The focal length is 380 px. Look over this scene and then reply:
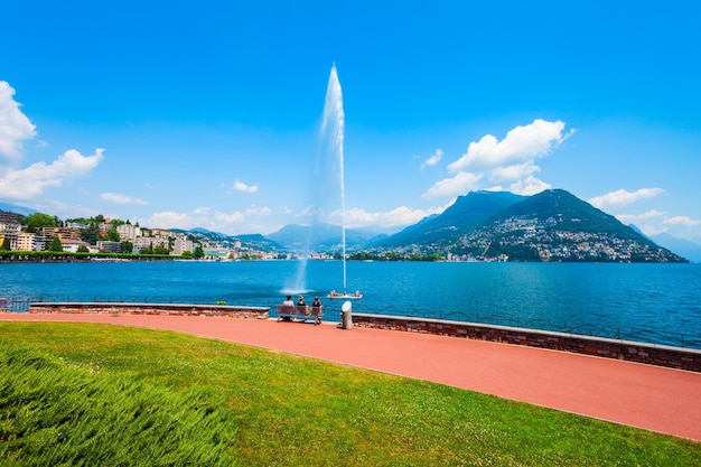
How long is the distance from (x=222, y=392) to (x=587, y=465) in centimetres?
734

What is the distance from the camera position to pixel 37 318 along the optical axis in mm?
20859

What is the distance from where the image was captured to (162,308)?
2345cm

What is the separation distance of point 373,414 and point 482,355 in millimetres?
7477

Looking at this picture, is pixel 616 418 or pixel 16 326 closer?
pixel 616 418

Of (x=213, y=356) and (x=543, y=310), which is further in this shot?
(x=543, y=310)

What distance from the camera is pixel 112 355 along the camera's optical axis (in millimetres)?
11328

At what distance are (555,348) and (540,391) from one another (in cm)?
543

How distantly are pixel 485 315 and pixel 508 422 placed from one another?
3507cm

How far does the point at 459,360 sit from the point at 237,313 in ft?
44.7

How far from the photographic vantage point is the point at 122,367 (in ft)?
33.1

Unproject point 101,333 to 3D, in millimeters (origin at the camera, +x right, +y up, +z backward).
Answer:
(-9704, -3881, -14859)

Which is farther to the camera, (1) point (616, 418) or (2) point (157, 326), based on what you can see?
(2) point (157, 326)

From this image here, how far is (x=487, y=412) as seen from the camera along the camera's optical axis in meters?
8.64

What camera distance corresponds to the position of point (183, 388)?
29.0 ft

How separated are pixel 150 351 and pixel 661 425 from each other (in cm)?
1382

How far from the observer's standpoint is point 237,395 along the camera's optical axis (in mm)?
8688

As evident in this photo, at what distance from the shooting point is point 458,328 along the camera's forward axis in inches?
682

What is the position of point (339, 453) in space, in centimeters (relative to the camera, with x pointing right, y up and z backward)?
(-18, -376, -654)

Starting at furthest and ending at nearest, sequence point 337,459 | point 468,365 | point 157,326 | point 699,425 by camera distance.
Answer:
point 157,326 > point 468,365 > point 699,425 > point 337,459

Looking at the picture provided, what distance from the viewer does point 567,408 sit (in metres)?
9.41

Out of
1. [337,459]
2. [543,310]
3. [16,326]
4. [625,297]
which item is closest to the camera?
[337,459]

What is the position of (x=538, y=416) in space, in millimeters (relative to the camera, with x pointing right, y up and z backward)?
(4229, -4115, -8602)
